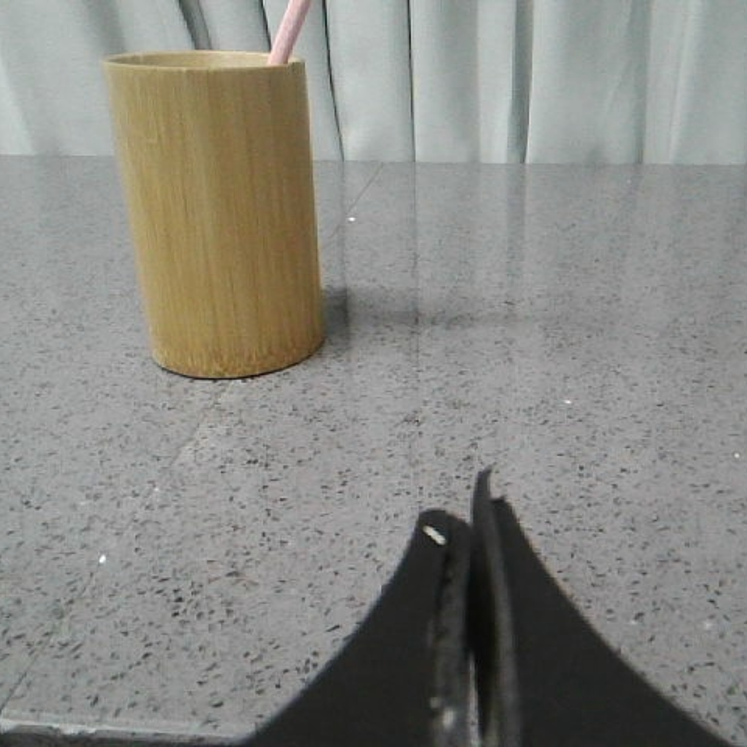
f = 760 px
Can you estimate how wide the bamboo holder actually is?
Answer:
Around 7.5 cm across.
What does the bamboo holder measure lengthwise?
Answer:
I'd put the bamboo holder at 15.0 cm.
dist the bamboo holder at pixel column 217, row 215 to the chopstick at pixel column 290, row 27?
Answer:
Straight line: 8.0 cm.
